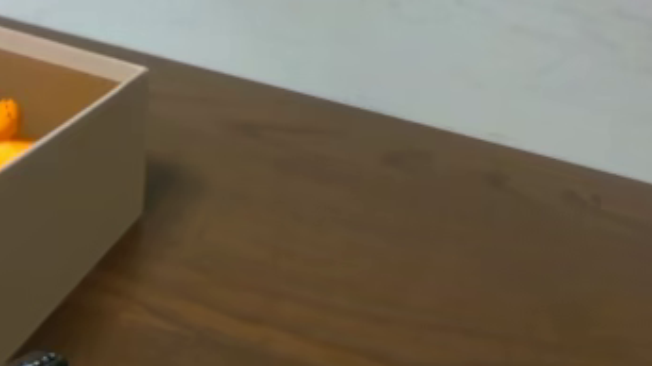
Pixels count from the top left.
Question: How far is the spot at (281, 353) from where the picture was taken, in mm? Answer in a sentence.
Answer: The spot at (281, 353) sits about 331 mm away.

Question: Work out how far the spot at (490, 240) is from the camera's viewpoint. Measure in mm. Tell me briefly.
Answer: About 467 mm.

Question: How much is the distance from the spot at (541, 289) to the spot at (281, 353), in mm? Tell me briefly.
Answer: ~200 mm

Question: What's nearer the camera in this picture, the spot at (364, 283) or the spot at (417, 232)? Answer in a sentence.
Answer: The nearer one is the spot at (364, 283).

